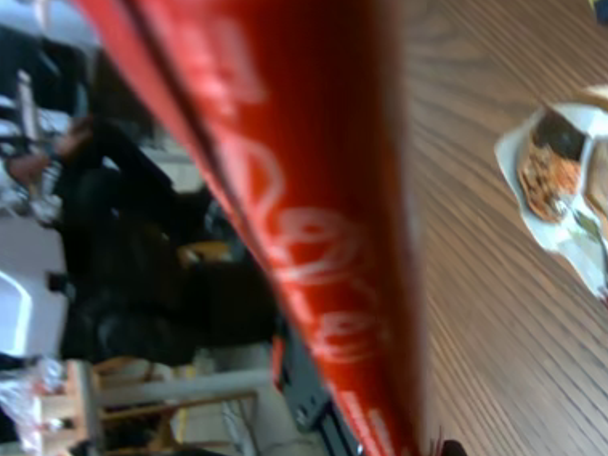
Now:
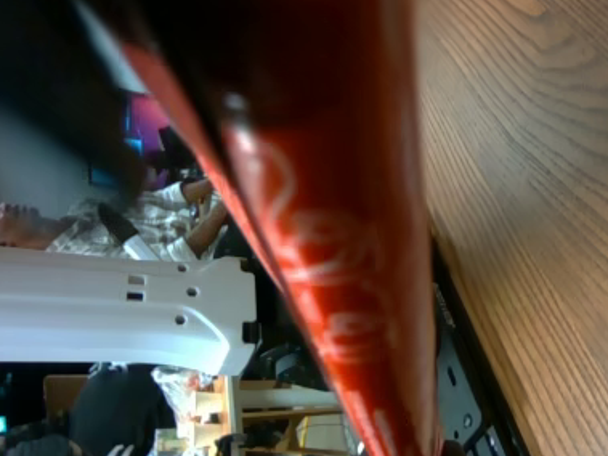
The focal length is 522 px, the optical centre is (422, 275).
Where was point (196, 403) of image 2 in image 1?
[42, 410]
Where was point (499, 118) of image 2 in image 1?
hidden
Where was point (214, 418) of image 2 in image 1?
[66, 423]
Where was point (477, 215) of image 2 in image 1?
hidden
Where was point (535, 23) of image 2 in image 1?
out of view
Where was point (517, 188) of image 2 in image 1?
hidden
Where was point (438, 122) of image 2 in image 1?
hidden
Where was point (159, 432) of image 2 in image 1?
out of view
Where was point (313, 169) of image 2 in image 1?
on the gripper
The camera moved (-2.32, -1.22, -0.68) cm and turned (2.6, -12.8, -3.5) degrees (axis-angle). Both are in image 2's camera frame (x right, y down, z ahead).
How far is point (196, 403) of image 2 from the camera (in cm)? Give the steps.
In image 1: (42, 410)
Lens distortion: small
Corrected for the turn = (42, 410) rotated by (-2.6, 12.8, 3.5) degrees = (188, 400)
Parallax in x = 188 − 196 = -8 px, too small to triangulate
Depth by eye ≈ 143.8 cm
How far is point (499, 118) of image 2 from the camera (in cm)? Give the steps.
In image 1: hidden, so can't triangulate
Depth by eye ≈ 39.4 cm
